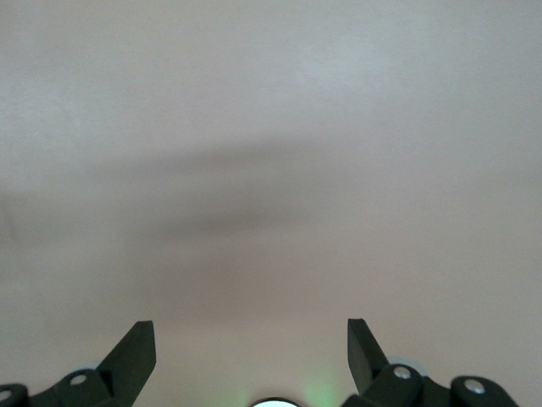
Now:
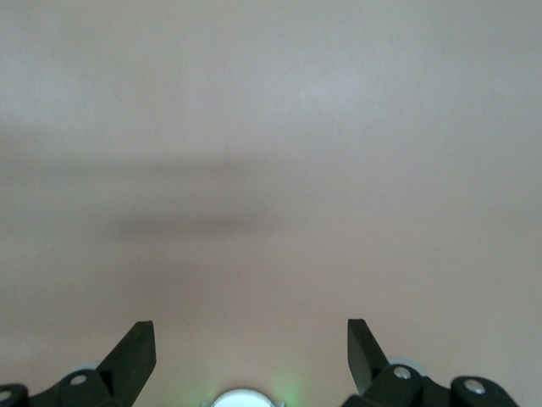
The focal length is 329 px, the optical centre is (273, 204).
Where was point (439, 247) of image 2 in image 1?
[480, 232]
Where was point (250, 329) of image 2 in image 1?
[275, 337]
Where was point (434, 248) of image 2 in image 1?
[473, 233]
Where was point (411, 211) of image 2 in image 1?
[441, 195]
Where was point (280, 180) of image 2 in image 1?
[288, 176]
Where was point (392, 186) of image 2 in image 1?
[416, 168]
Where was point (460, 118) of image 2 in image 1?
[492, 79]
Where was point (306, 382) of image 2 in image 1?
[342, 388]
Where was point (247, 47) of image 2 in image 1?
[233, 33]
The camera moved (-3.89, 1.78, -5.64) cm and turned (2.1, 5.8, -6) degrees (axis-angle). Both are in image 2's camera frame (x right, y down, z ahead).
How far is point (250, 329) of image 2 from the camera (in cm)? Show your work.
Same point in image 1: (275, 337)
Lens distortion: small
Corrected for the turn = (275, 337) rotated by (-2.1, -5.8, 6) degrees = (227, 350)
Disparity in x = 227 - 250 = -23 px
Pixels from centre = 227 - 273 = -46 px
Depth = (focal length * move right - pixels from centre * move ahead) / disparity = (329 * (-3.89) - (-46) * (-5.64)) / (-23) = (-1279.81 - 259.44) / (-23) = -1539.25 / (-23) = 66.9 cm
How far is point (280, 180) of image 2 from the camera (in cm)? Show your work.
Same point in image 1: (288, 176)
Lens distortion: small
Corrected for the turn = (288, 176) rotated by (-2.1, -5.8, 6) degrees = (257, 188)
Disparity in x = 257 - 280 = -23 px
Pixels from centre = 257 - 273 = -16 px
Depth = (focal length * move right - pixels from centre * move ahead) / disparity = (329 * (-3.89) - (-16) * (-5.64)) / (-23) = (-1279.81 - 90.24) / (-23) = -1370.05 / (-23) = 59.6 cm
